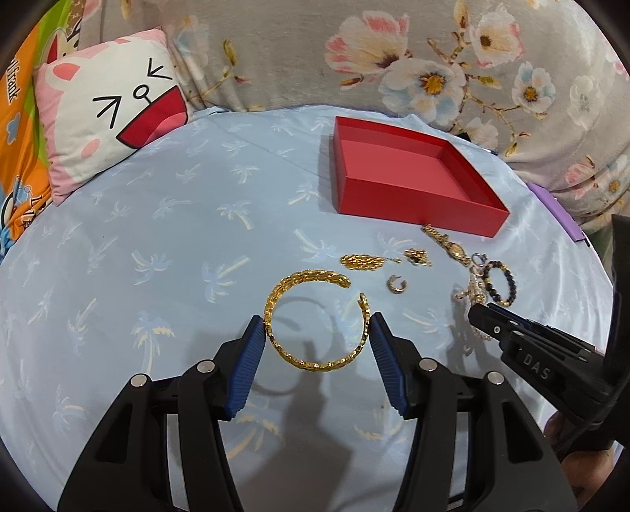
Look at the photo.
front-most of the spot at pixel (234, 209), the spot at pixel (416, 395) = spot at pixel (416, 395)
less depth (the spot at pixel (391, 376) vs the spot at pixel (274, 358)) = spot at pixel (391, 376)
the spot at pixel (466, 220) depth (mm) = 265
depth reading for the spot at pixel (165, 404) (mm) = 59
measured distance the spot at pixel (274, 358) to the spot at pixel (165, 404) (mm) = 100
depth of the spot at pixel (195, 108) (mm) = 496
